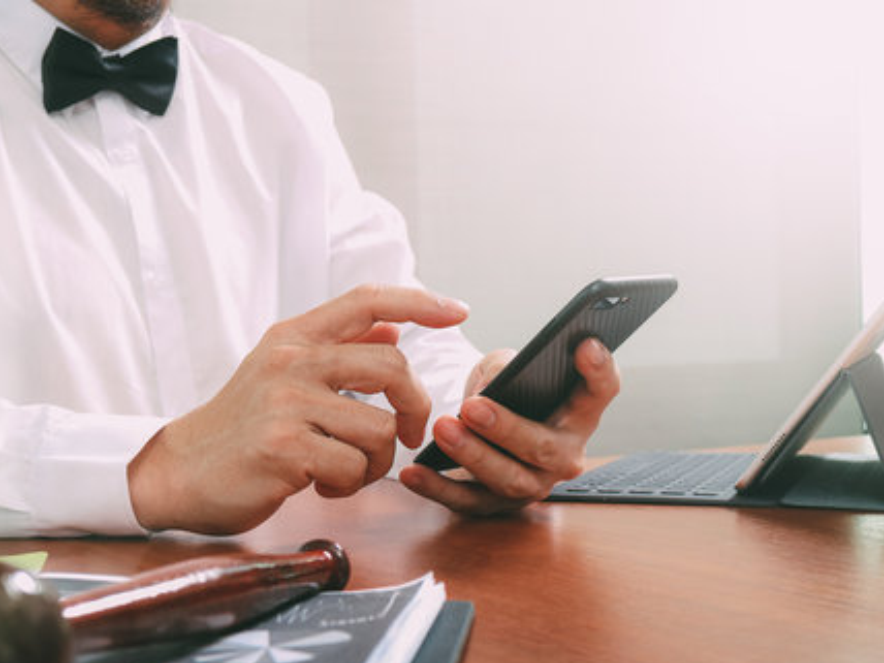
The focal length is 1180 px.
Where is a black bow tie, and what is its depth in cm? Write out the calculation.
Location: (108, 73)
Edges: (42, 71), (174, 75)
Apparent size = sqrt((174 - 42)^2 + (75 - 71)^2) = 132 px
Physical size: about 11.1 cm
Distance from the camera = focal length * physical size / apparent size = 1180 * 11.1 / 132 = 99.2 cm
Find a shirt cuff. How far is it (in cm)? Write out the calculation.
Location: (87, 471)
Edges: (60, 529), (116, 416)
Apparent size = sqrt((116 - 60)^2 + (529 - 416)^2) = 126 px
Physical size: about 7.2 cm
Distance from the camera = focal length * physical size / apparent size = 1180 * 7.2 / 126 = 67.4 cm
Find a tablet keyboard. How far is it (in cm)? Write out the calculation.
Location: (661, 476)
Edges: (552, 490), (748, 465)
Apparent size = sqrt((748 - 552)^2 + (490 - 465)^2) = 198 px
Physical size: about 13.9 cm
Distance from the camera = focal length * physical size / apparent size = 1180 * 13.9 / 198 = 82.8 cm
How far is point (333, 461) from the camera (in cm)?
64.5
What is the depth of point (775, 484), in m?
0.735
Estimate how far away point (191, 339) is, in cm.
104.3
